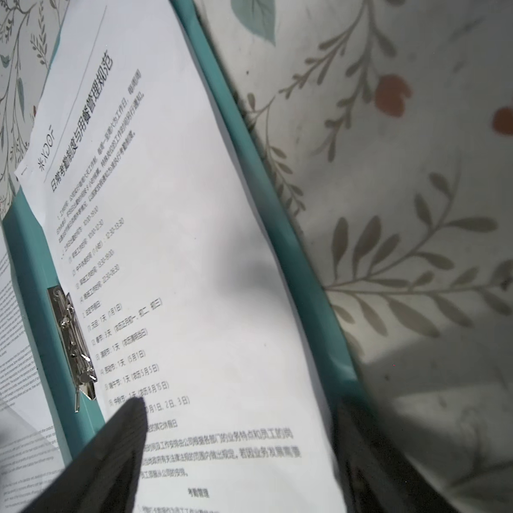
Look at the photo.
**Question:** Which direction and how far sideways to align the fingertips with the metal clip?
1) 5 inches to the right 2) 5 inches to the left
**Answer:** 2)

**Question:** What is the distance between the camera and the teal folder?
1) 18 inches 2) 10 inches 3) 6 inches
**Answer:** 2)

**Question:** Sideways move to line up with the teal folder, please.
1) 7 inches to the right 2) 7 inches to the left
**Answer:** 2)

